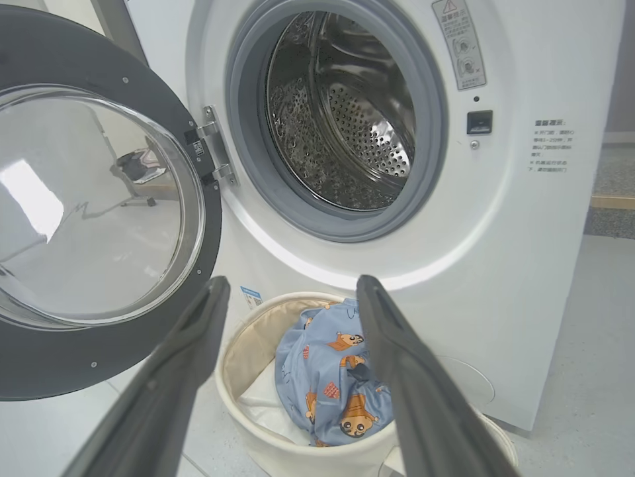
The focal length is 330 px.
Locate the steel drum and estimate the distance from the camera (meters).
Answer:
[349,132], 0.804 meters

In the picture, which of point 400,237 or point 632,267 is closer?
point 400,237

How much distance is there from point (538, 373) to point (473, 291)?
13.7 centimetres

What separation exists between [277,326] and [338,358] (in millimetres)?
219

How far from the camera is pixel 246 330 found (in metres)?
0.540

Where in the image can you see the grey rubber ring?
(434,132)

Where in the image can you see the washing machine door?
(37, 371)

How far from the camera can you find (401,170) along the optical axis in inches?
29.49

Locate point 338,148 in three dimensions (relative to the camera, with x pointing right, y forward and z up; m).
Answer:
(0.050, 0.825, 0.227)

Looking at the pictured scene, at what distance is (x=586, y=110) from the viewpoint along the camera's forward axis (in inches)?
10.34

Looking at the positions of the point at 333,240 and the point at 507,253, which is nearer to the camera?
the point at 507,253

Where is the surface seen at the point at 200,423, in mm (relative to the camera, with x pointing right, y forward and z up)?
(-226, 611, -357)

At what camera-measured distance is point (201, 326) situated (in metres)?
0.087

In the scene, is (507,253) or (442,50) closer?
(442,50)

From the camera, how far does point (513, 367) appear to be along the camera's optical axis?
0.437 metres

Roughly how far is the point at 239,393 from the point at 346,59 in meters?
0.671

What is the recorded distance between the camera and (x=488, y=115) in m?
0.317

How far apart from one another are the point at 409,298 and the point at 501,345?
0.123 meters

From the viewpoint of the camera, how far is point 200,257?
1.733 ft

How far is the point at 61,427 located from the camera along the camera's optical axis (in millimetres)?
650
